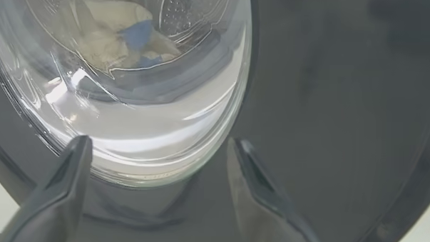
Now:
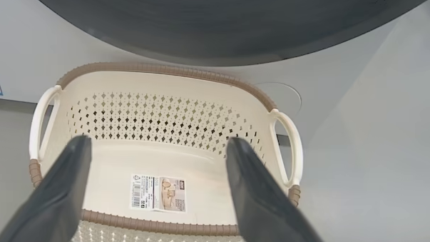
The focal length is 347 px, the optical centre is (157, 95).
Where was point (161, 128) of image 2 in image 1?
out of view
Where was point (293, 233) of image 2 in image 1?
on the gripper
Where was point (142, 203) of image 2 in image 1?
out of view
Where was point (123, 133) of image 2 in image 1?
out of view
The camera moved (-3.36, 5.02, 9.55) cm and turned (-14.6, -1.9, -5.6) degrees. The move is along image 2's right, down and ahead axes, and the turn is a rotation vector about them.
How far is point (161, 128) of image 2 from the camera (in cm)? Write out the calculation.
Match in image 1: out of view, so can't triangulate
Depth ≈ 54.0 cm
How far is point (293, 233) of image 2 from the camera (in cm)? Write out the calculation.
Match in image 1: it moves with the camera, so can't triangulate
Depth ≈ 6.8 cm
